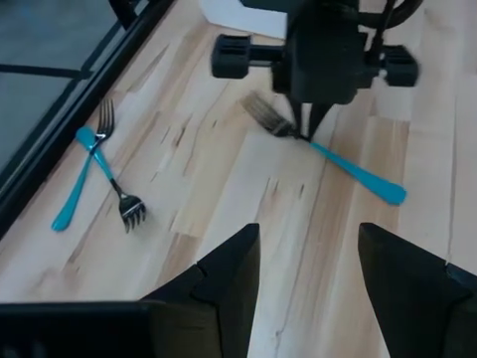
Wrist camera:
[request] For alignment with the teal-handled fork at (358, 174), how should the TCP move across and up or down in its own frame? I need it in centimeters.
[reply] Move 6.7 cm to the right and 4.8 cm down.
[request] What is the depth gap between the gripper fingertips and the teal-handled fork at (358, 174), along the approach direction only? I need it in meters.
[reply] 0.211 m along the approach axis.
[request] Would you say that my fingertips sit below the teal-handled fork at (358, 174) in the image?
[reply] Yes.
